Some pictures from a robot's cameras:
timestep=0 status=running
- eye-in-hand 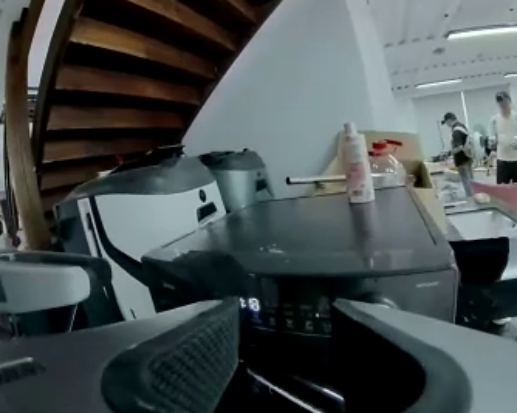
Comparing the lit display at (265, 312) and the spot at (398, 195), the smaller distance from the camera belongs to the lit display at (265, 312).
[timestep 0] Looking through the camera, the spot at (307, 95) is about 1.59 m away.
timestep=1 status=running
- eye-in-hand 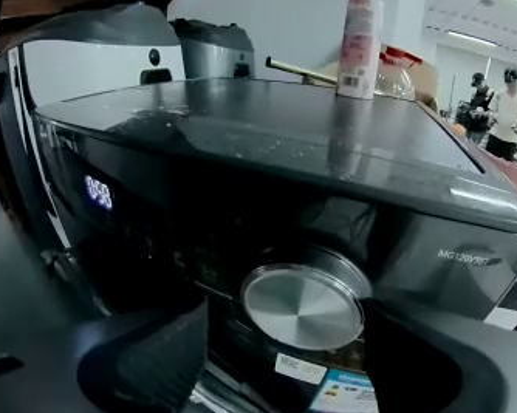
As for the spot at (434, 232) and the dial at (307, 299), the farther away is the dial at (307, 299).
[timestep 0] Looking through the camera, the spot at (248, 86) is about 1.73 m away.
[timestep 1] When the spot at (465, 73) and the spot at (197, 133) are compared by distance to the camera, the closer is the spot at (197, 133).
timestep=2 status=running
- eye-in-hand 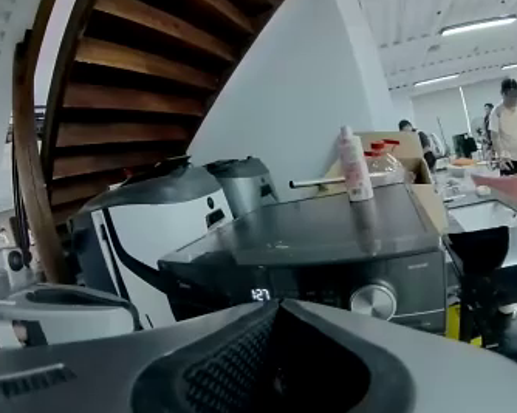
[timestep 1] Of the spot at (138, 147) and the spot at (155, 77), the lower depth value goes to the spot at (138, 147).
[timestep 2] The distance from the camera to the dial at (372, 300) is 0.29 m.
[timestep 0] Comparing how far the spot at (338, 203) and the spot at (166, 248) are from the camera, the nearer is the spot at (166, 248).
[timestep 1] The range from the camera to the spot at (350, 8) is 0.30 m.
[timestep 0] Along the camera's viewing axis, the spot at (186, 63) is 1.51 m out.
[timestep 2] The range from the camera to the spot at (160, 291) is 0.80 m.
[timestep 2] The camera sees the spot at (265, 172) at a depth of 1.65 m.
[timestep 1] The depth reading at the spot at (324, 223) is 0.10 m.
